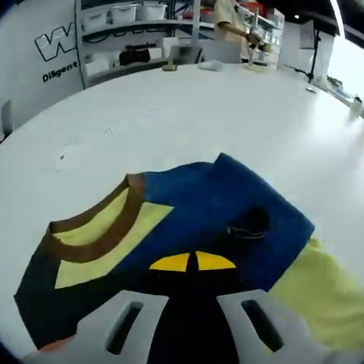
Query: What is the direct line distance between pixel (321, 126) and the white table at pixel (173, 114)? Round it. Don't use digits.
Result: forty-two centimetres
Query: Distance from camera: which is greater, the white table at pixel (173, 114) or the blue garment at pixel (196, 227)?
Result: the white table
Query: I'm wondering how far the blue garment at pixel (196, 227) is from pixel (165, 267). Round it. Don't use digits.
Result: seven centimetres
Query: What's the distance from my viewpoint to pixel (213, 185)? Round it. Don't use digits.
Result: seventeen centimetres
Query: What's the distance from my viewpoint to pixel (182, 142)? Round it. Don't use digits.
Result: twenty-four centimetres
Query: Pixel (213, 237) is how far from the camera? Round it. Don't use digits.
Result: fourteen centimetres
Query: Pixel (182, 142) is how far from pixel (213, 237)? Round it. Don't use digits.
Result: sixteen centimetres
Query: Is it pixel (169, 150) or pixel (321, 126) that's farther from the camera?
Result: pixel (321, 126)
